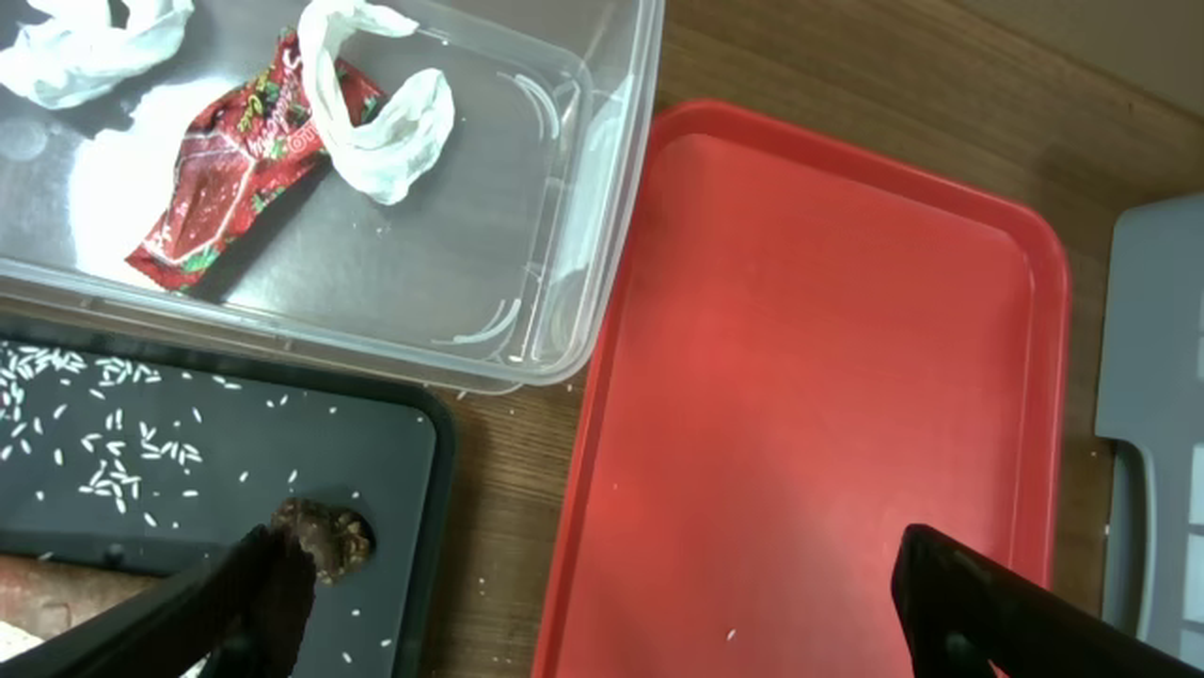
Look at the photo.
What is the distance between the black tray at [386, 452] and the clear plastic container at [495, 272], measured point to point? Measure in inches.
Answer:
Approximately 4.0in.
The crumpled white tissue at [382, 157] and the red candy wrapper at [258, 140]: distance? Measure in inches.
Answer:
Approximately 2.2in.
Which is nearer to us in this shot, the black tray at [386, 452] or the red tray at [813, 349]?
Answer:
The black tray.
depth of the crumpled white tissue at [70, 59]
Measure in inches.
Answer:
Approximately 10.1in.
